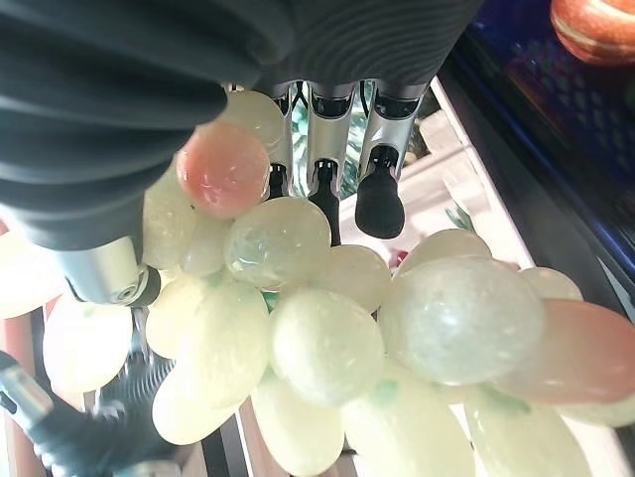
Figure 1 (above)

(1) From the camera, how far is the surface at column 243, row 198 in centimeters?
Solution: 8.7 cm.
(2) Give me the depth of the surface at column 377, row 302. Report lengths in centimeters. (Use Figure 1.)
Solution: 8.8 cm.
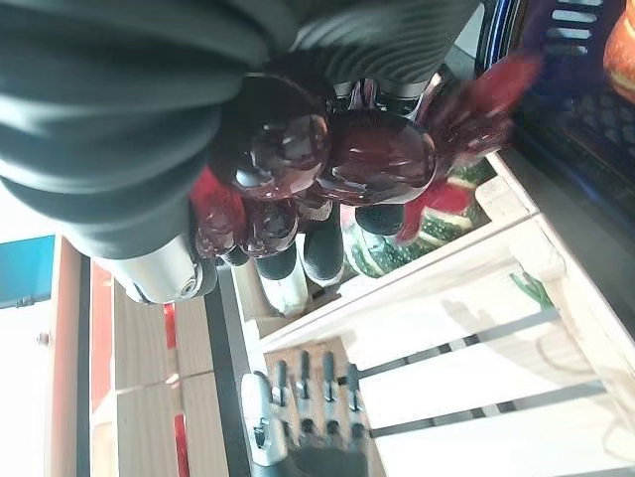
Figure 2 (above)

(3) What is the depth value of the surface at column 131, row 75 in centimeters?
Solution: 3.9 cm.
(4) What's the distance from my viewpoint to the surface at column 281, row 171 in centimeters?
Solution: 6.9 cm.
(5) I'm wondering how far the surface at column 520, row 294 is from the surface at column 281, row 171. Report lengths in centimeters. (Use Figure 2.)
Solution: 38.2 cm.
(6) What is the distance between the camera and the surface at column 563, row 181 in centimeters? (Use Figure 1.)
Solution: 28.2 cm.
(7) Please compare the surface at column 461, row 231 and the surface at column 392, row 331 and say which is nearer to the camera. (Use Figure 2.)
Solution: The surface at column 461, row 231.
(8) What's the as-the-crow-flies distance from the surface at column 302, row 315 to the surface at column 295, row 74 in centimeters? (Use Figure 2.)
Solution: 41.6 cm.
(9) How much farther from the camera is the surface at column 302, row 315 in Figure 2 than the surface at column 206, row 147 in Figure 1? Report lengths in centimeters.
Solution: 37.9 cm.
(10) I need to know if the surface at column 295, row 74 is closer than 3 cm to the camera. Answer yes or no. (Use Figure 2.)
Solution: No.
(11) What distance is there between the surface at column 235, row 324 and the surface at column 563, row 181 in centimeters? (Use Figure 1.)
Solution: 33.1 cm.
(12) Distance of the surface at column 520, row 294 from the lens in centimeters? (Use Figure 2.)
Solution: 35.2 cm.
